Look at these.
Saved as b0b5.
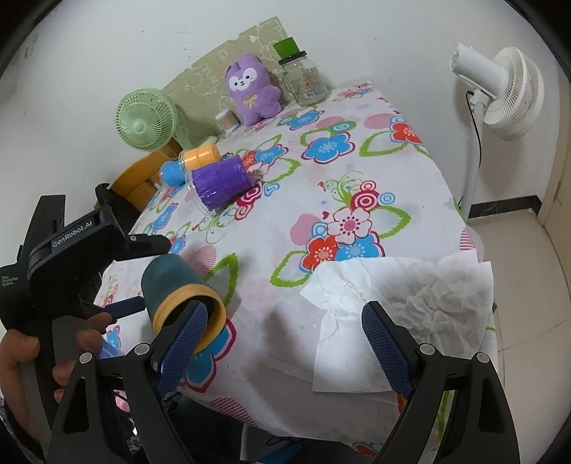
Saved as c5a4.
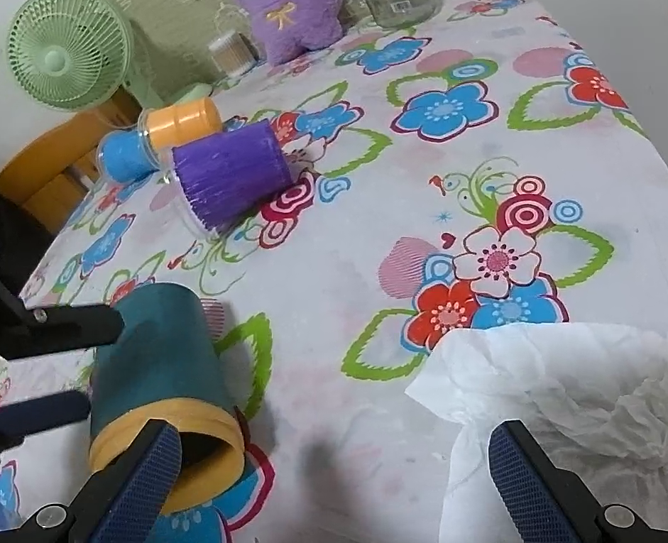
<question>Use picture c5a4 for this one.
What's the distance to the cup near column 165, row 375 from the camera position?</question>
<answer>From where the picture was taken, the cup near column 165, row 375 is about 0.161 m away.</answer>
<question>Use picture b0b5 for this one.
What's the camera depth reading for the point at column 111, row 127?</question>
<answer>From the lens, the point at column 111, row 127 is about 0.674 m away.</answer>
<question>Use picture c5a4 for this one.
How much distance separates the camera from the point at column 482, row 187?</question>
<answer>The depth of the point at column 482, row 187 is 0.225 m.</answer>
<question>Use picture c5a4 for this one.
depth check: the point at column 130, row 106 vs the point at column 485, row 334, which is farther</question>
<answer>Out of the point at column 130, row 106 and the point at column 485, row 334, the one further from the camera is the point at column 130, row 106.</answer>
